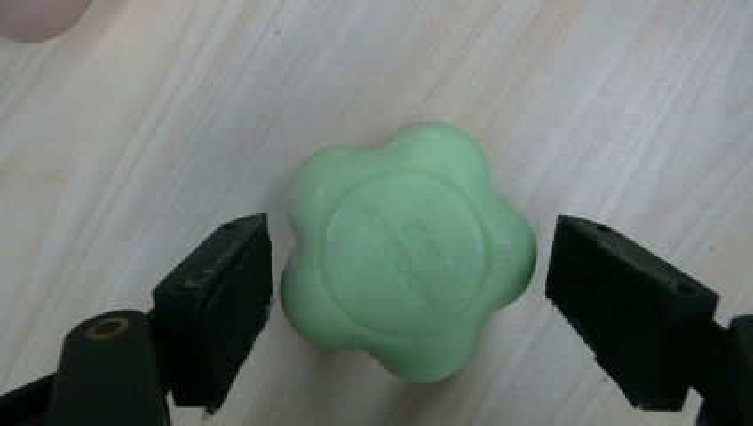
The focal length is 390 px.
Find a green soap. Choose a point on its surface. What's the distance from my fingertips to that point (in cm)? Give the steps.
Where the fingertips would meet: pixel (411, 235), depth ≈ 11.2 cm
Green soap: pixel (414, 256), depth ≈ 8.8 cm
Forward = object depth - fingertip depth = 8.8 - 11.2 = -2.4 cm
Right of the fingertips ≈ -0.2 cm
Down from the fingertips ≈ 0.3 cm
Total distance = √(forward² + right² + down²) = √((-2.4)² + (-0.2)² + 0.3²) = 2.4 cm
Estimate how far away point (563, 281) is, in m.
0.090
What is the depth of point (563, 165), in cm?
12.2
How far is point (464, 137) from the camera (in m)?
0.093
